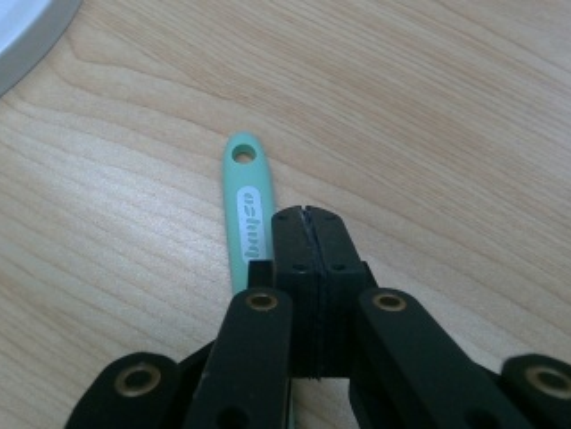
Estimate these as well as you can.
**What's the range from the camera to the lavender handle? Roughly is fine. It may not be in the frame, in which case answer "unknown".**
unknown

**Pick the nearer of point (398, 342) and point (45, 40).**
point (398, 342)

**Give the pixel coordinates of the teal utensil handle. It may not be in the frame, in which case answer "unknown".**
(247, 201)

